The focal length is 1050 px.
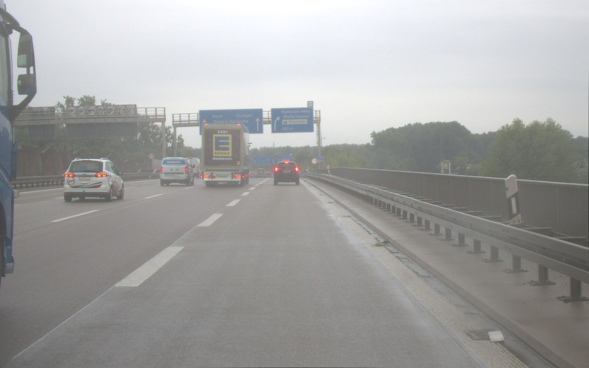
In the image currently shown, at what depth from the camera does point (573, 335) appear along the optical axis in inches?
342

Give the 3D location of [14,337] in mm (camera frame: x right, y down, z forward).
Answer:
(-2464, 1382, 9306)

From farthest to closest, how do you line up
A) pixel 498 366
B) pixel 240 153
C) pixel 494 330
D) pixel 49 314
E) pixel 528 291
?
pixel 240 153
pixel 528 291
pixel 49 314
pixel 494 330
pixel 498 366

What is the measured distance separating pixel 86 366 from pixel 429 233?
512 inches

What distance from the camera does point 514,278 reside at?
1252 centimetres

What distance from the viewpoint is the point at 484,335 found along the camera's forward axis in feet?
30.5

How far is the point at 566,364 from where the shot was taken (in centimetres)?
764

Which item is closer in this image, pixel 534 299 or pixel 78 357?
pixel 78 357

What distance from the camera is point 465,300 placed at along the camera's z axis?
1133cm

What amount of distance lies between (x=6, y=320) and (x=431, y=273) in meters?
6.31

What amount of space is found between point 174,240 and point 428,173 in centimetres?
1077

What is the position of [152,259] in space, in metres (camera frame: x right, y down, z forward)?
(-2.23, 1.25, 16.68)

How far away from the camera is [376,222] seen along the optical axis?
2474 centimetres

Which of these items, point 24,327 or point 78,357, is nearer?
point 78,357

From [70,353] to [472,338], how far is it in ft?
11.3

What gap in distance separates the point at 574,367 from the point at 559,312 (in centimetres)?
246

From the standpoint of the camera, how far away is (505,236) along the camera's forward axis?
1210cm

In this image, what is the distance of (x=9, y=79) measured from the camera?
31.7 ft

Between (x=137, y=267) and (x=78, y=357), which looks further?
(x=137, y=267)

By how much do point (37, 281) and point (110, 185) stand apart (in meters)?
25.3

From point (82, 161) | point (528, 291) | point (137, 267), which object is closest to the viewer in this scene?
point (528, 291)

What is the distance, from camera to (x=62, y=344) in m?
8.99

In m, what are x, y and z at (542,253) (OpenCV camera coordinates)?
(2.60, 0.75, 10.91)
